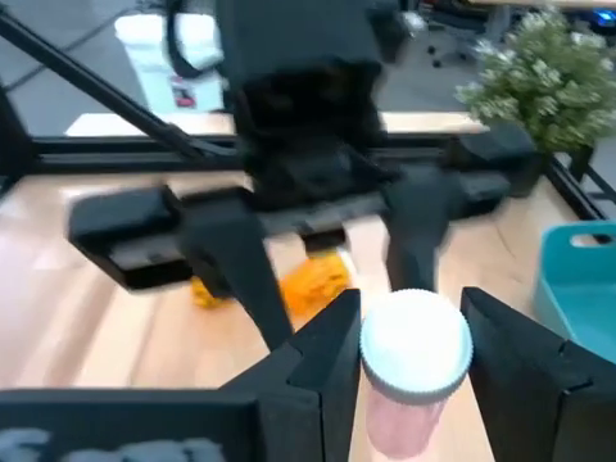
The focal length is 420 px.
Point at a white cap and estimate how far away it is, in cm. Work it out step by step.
Position in the image: (415, 340)
Edge pixels: (415, 290), (415, 403)
Size in pixels = 403 - 290 = 113 px
Real size: about 2.6 cm
Depth = focal length * real size / size in pixels = 420 * 2.6 / 113 = 9.7 cm
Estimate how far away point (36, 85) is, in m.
2.71
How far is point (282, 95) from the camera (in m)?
0.14
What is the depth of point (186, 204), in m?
0.16
